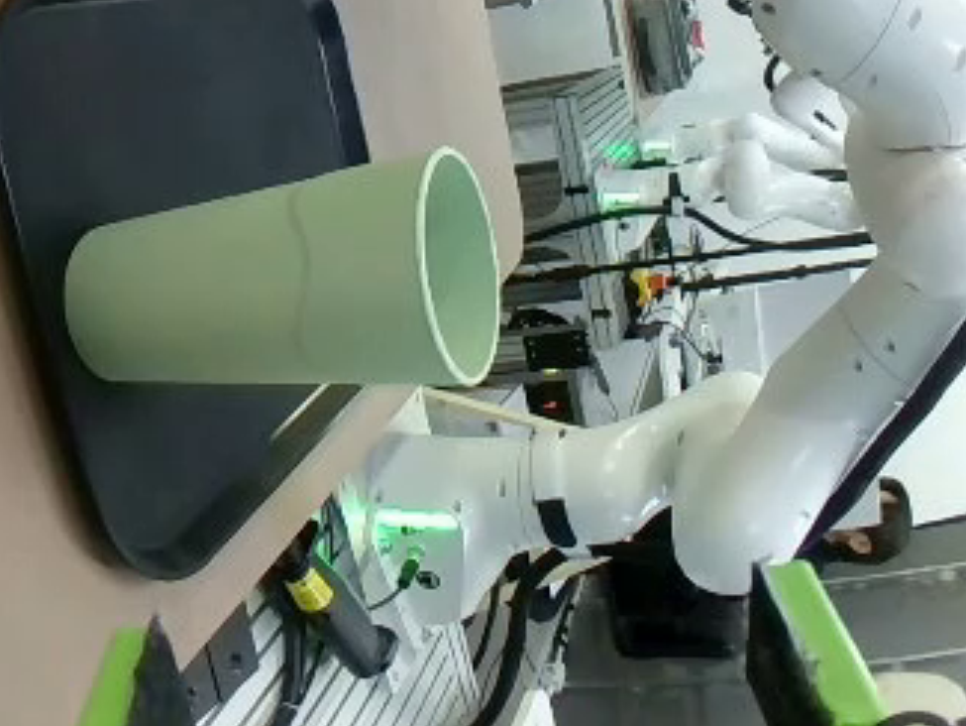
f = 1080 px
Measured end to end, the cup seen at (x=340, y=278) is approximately 17 centimeters.
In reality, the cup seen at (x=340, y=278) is 7 centimeters wide.
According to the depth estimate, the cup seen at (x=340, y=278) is 35 centimeters from the camera.
